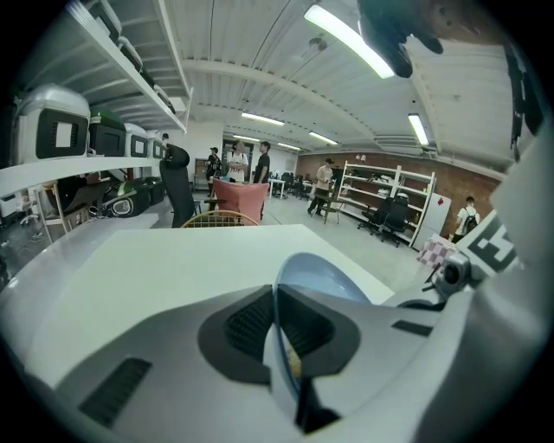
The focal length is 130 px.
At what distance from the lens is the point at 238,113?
3.42 meters

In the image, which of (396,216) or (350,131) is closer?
(396,216)

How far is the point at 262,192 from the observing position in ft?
4.94

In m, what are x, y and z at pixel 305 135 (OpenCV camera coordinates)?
(1.234, -3.543, 4.713)

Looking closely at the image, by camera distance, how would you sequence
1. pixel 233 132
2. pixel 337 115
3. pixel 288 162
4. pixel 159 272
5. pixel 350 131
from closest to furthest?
pixel 159 272 < pixel 337 115 < pixel 350 131 < pixel 233 132 < pixel 288 162

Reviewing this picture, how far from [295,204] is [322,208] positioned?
125.3 centimetres

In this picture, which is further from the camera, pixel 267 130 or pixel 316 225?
pixel 267 130

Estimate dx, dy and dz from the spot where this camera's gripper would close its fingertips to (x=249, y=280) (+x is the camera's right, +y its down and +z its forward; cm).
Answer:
(-6.7, 8.0, 16.5)

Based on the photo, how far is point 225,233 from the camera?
0.45 meters

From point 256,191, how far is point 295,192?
472.0 centimetres

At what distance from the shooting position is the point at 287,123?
12.712 ft

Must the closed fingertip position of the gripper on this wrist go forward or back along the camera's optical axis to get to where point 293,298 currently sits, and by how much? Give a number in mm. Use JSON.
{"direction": "back", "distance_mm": 25}

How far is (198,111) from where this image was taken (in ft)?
9.96

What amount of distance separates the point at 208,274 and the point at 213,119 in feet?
18.69

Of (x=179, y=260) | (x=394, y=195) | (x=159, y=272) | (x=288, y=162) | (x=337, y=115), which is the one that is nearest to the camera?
(x=159, y=272)

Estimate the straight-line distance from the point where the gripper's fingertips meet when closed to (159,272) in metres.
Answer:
0.31

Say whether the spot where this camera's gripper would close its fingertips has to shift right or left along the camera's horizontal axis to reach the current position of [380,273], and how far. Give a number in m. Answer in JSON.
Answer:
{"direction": "right", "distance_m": 1.633}

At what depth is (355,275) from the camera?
0.33 m

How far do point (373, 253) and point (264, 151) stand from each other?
9.668 feet

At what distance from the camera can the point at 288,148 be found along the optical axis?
5.41 meters

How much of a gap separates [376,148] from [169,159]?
5883 millimetres

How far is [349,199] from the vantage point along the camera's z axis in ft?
14.95

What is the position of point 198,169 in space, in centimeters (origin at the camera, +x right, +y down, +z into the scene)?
(-286.8, -195.2, 424.7)

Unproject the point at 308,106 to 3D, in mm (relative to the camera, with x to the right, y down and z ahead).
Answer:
(832, -2930, 2637)

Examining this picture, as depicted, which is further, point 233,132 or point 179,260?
point 233,132

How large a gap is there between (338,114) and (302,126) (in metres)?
1.79

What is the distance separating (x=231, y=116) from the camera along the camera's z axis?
3.59m
